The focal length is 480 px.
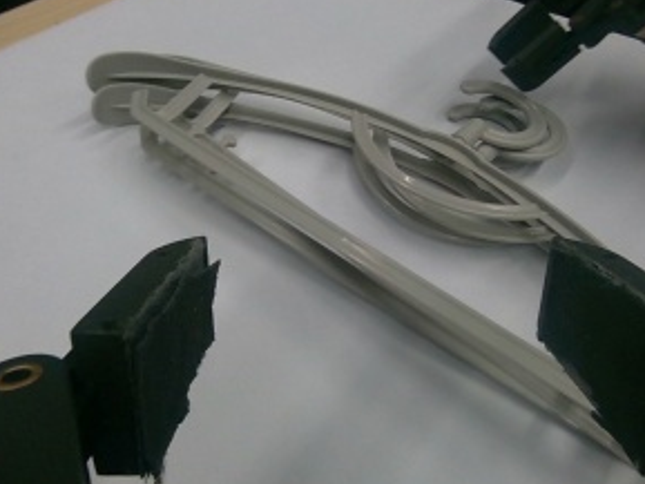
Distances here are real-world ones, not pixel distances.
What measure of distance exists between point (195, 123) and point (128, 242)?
8.5 centimetres

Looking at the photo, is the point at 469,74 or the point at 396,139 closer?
the point at 396,139

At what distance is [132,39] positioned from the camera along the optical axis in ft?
1.27

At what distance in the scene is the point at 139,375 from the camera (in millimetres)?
69

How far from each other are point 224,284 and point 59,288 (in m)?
0.08

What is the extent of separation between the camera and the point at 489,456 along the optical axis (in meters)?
0.20

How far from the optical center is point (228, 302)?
238 millimetres

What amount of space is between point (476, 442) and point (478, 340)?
44mm

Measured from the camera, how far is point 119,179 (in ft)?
0.95

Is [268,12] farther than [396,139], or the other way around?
[268,12]

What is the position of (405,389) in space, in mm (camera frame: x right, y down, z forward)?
(37, 65, 213)

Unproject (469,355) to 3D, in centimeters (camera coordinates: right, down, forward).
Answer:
(6.7, 5.2, 21.8)

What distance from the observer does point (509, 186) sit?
258 millimetres

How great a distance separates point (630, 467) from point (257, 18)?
0.40 meters

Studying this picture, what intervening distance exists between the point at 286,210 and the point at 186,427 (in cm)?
11.0

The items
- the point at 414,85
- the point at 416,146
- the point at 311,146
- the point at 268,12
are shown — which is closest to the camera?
the point at 416,146

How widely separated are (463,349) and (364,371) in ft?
0.15

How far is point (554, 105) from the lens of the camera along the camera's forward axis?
34.7 cm

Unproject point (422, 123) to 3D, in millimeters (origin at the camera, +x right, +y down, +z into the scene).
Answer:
(69, -81, 329)

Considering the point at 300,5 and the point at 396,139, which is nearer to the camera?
the point at 396,139

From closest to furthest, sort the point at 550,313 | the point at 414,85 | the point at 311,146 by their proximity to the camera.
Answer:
1. the point at 550,313
2. the point at 311,146
3. the point at 414,85

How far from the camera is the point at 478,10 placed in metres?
0.43

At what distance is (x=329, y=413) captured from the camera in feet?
0.67
